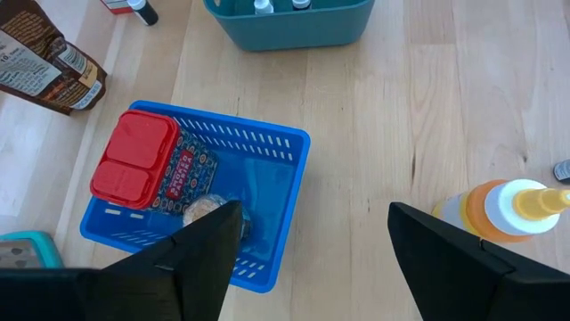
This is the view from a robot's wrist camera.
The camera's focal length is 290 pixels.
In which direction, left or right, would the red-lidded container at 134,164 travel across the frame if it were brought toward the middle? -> right
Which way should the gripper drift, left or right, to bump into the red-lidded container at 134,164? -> left
